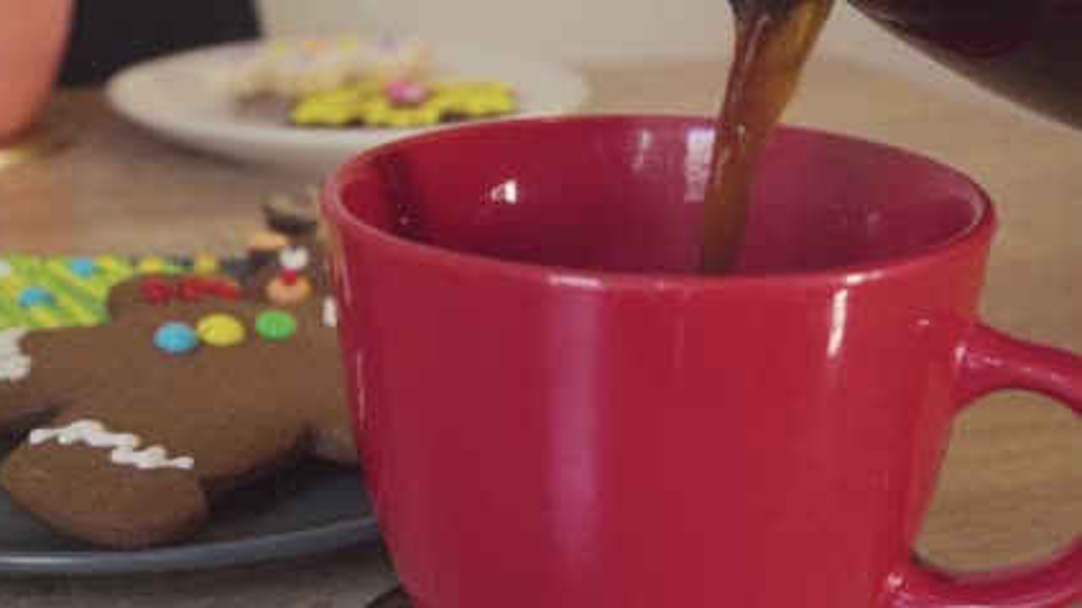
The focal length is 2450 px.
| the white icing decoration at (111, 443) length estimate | 3 centimetres. |
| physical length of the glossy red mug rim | 11 centimetres. |
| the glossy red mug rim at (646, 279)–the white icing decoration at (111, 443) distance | 14 centimetres. |
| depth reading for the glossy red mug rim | 36 centimetres. |
